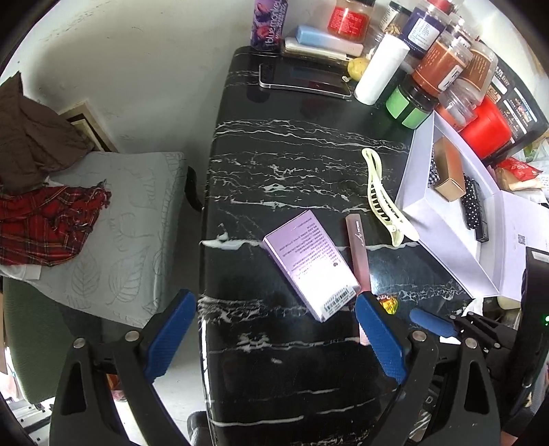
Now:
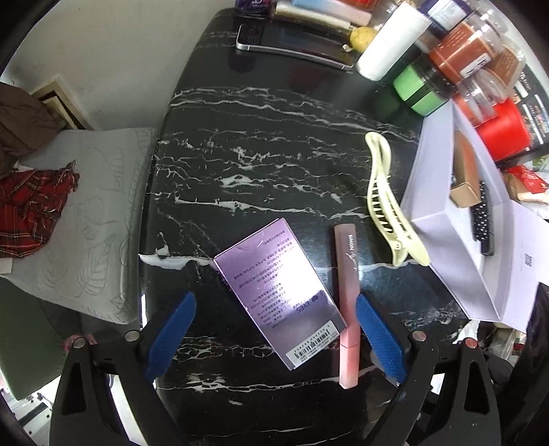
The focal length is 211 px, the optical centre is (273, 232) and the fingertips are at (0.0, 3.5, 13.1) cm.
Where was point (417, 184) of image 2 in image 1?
[407, 184]
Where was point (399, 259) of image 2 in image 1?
[397, 241]
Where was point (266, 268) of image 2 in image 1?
[301, 242]
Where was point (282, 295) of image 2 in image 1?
[312, 262]
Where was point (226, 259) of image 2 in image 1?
[273, 237]
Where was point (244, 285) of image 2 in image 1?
[286, 255]
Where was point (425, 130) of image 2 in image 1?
[414, 141]
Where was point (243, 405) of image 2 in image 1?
[283, 364]
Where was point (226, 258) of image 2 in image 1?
[273, 236]
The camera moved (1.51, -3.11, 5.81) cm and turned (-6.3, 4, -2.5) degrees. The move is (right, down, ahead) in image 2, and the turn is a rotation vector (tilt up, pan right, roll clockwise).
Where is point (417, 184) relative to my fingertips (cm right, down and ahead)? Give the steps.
Same point in image 1: (407, 184)
Lens distortion: too large to triangulate
Depth ≈ 16.3 cm
Right of the camera ≈ 13.7 cm
Down from the camera ≈ -4.5 cm
Offset = (right, down, depth) - fingertips = (13.7, -4.5, 16.3) - (0.0, 3.5, 13.1) = (13.7, -8.0, 3.2) cm
Would closing now pinch that exact spot? no
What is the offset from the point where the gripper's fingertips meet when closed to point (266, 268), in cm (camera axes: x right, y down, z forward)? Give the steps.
Same point in image 1: (301, 242)
Lens distortion: small
With the camera's turn undone = (301, 242) rotated by (6.3, -4, 2.5) degrees = (286, 220)
Shift in y = 220 - 268 = -48 px
Pixels from centre = 220 - 232 = -12 px
Depth = (focal length * move down - pixels from centre * move ahead) / shift = (211 * (-3.11) - (-12) * 5.81) / (-48) = (-656.21 - (-69.72)) / (-48) = -586.49 / (-48) = 12.2 cm
Right of the camera = (x - centre x) * depth / focal length = (266 - 273) * 12.2 / 211 = -0.4 cm
Down from the camera = (y - centre y) * depth / focal length = (268 - 232) * 12.2 / 211 = 2.1 cm
Offset = (right, down, depth) - fingertips = (-0.4, 2.1, 12.2) - (0.0, 3.5, 13.1) = (-0.4, -1.4, -0.9) cm
Would closing now pinch that exact spot? maybe
